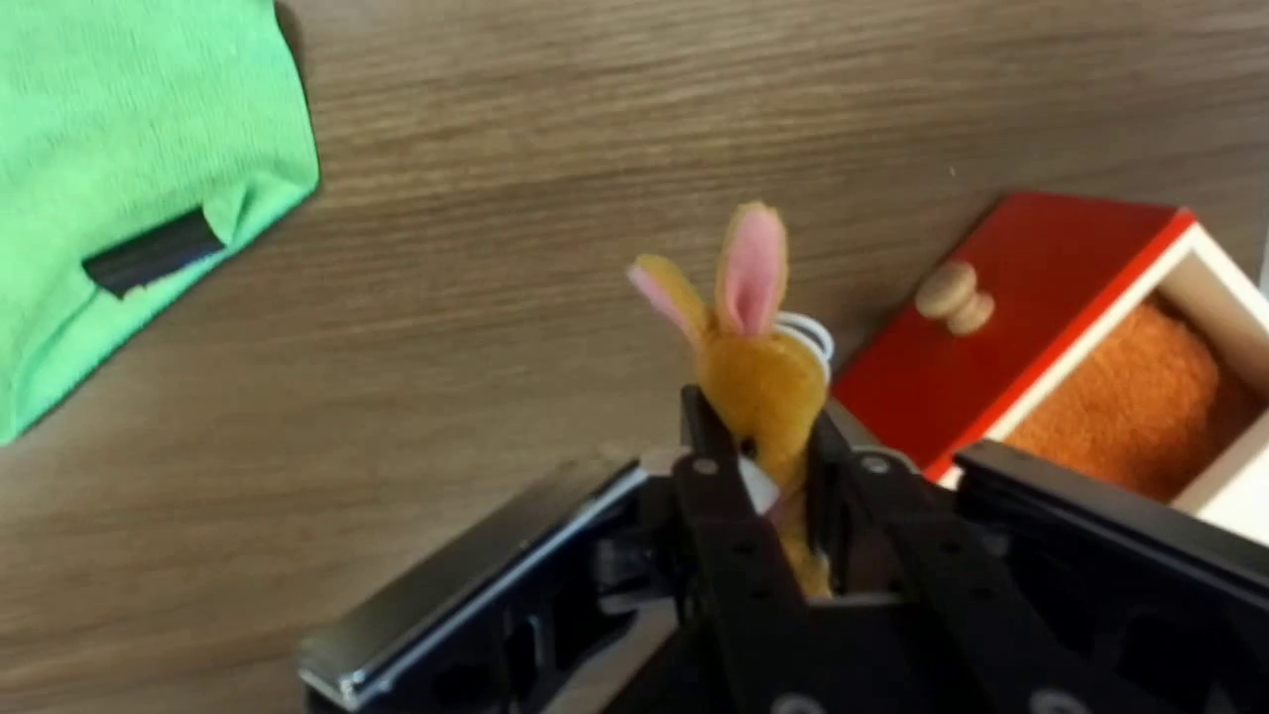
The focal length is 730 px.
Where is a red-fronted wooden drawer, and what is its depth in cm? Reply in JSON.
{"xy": [1040, 297], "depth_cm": 25.1}
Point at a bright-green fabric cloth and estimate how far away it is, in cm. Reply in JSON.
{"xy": [149, 118], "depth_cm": 26.5}
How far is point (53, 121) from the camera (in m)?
0.260
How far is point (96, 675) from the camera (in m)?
0.345
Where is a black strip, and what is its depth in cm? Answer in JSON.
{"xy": [155, 252], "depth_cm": 27.6}
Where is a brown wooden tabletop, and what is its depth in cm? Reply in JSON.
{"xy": [446, 386], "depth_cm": 31.8}
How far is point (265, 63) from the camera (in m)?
0.264
